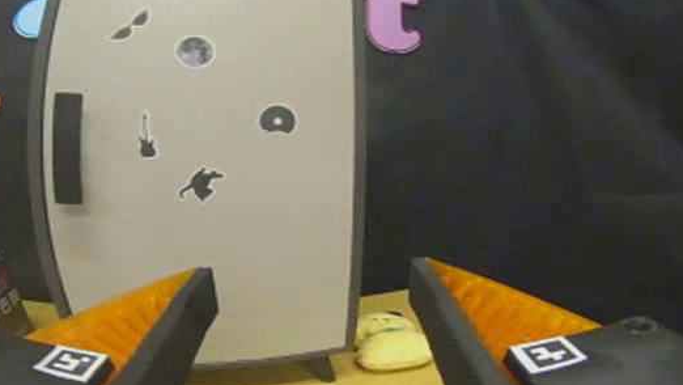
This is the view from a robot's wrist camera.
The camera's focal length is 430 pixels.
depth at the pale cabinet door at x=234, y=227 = 49.7 centimetres.
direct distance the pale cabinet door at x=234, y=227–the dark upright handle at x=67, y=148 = 21.9 centimetres.
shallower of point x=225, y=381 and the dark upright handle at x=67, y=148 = The dark upright handle at x=67, y=148.
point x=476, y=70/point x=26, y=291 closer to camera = Point x=26, y=291.
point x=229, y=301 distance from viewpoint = 50.5 centimetres.
